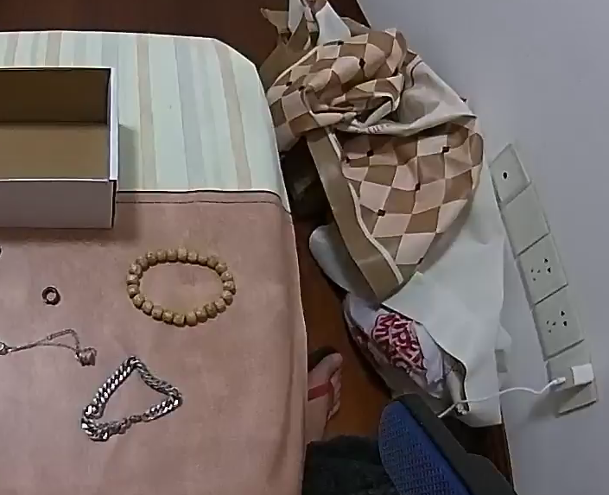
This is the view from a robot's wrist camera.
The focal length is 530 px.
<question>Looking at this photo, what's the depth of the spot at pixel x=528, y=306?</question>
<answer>Roughly 33.5 in.</answer>
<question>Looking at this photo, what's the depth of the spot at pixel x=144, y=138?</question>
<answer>Roughly 18.6 in.</answer>
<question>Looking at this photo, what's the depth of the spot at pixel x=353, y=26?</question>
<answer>Roughly 43.4 in.</answer>
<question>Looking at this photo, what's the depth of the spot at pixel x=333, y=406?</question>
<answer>Roughly 33.6 in.</answer>
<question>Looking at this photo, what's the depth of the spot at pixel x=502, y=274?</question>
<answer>Roughly 34.5 in.</answer>
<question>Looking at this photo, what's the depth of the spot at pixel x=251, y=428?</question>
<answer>Roughly 15.1 in.</answer>
